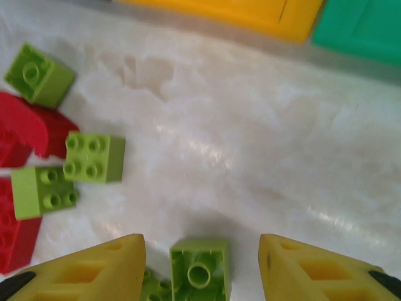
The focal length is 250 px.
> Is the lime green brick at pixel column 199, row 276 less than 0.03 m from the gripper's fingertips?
nope
